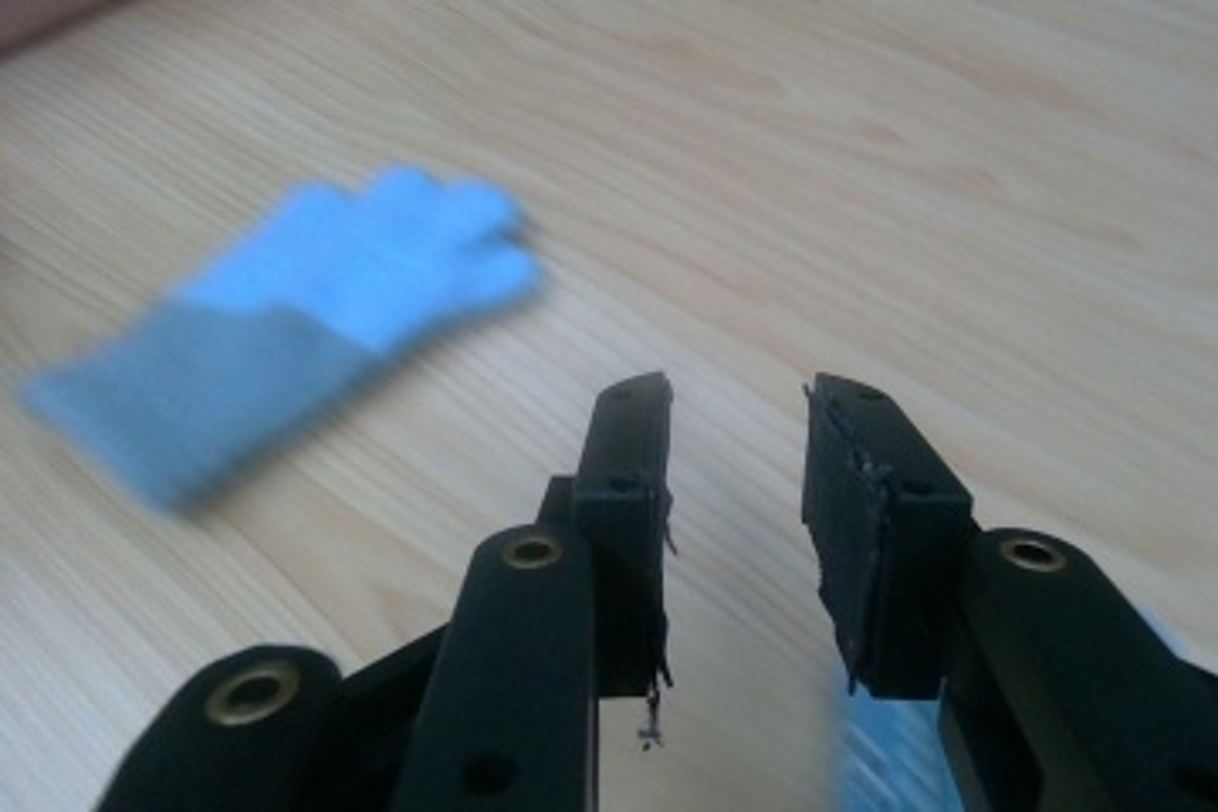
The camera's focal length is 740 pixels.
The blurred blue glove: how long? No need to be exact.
around 5 in
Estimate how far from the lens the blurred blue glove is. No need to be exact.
around 8 in
